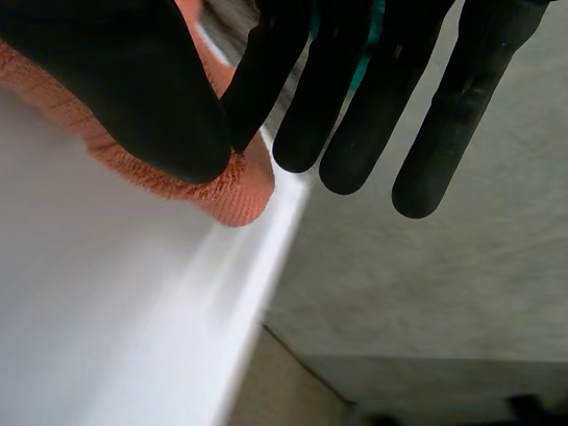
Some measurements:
What depth would a depth sensor at the camera report for the spot at pixel (299, 264)? Measure in m.
Answer:
Looks like 1.039 metres.
Okay, the spot at pixel (560, 372) versus the spot at pixel (448, 205): which one's closer to the camera?
Answer:
The spot at pixel (448, 205) is the nearer one.
Check: the spot at pixel (451, 345) nearer than 0.8 metres to camera? Reply YES or NO.
Answer:
NO
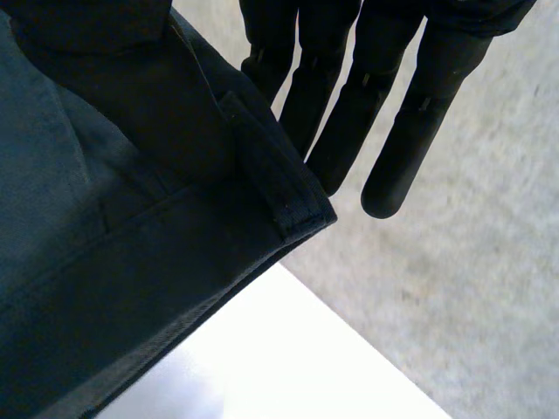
What depth would a depth sensor at the camera report for the spot at pixel (238, 32)? Measure in m.
Answer:
Looks like 0.590 metres.
Okay, the spot at pixel (396, 320) versus the spot at pixel (285, 399): which one's closer to the camera?
Answer:
The spot at pixel (285, 399) is the nearer one.
Check: the spot at pixel (396, 288) nearer than 0.27 metres to camera? Reply YES or NO.
Answer:
NO
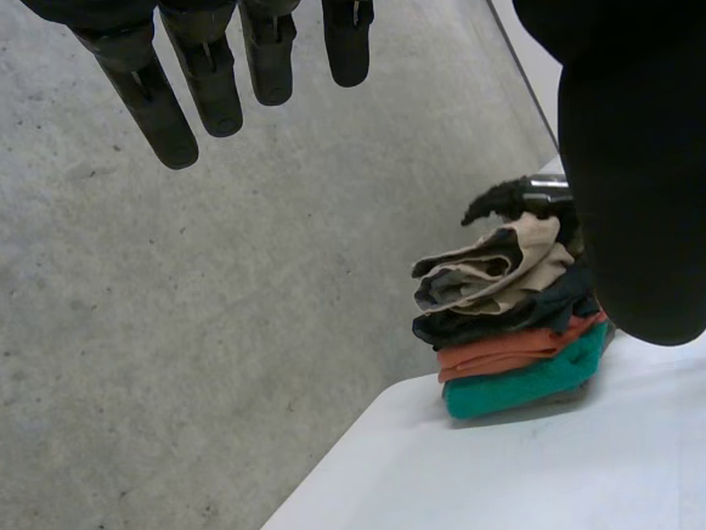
What depth would a depth sensor at the camera report for the spot at pixel (311, 127)? Measure in m.
Answer:
Looks like 1.085 metres.
Okay, the spot at pixel (278, 362) versus the spot at pixel (433, 117): which one's closer to the camera?
Answer:
The spot at pixel (278, 362) is the nearer one.
Check: the spot at pixel (74, 366) nearer than 1 metre to camera? Reply YES or NO.
Answer:
YES
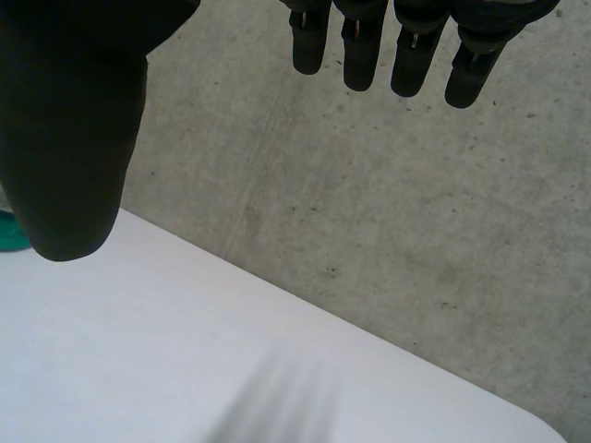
What depth would a depth sensor at the camera report for the spot at pixel (391, 140)? Measure in m.
Answer:
Looks like 0.628 metres.
Okay, the spot at pixel (231, 113) versus the spot at pixel (76, 275): which one's closer to the camera?
Answer:
The spot at pixel (76, 275) is the nearer one.
Check: the spot at pixel (462, 202) nearer than 0.3 metres to camera? Reply YES or NO.
Answer:
NO
